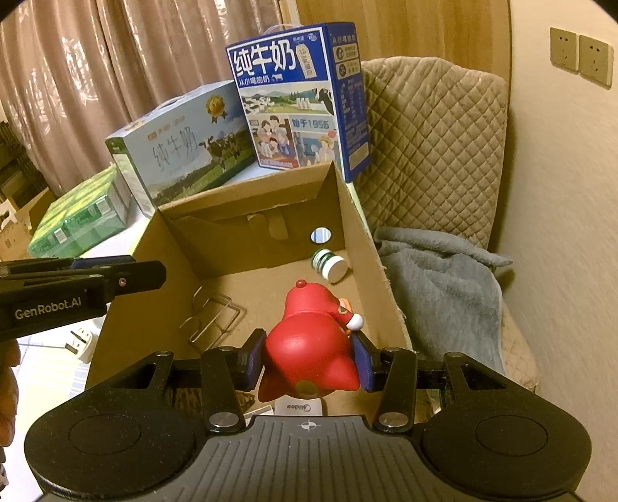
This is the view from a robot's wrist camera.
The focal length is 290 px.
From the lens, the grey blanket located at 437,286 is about 58 cm away.
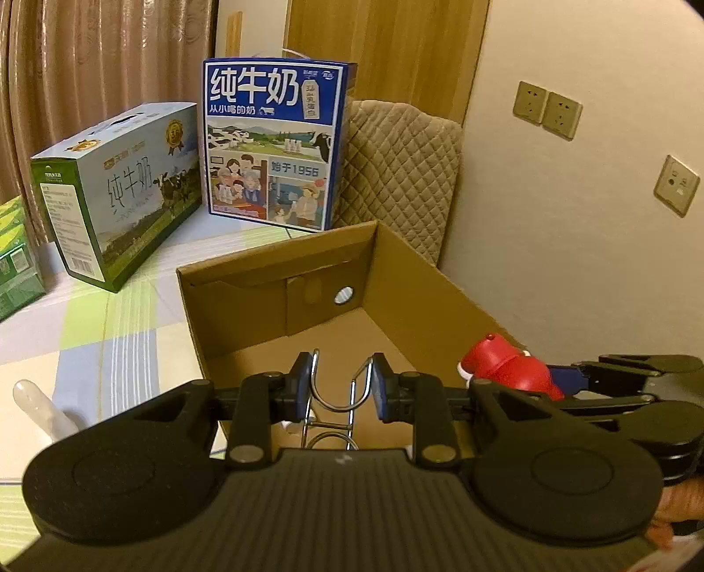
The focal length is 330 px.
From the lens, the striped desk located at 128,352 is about 32 cm away.
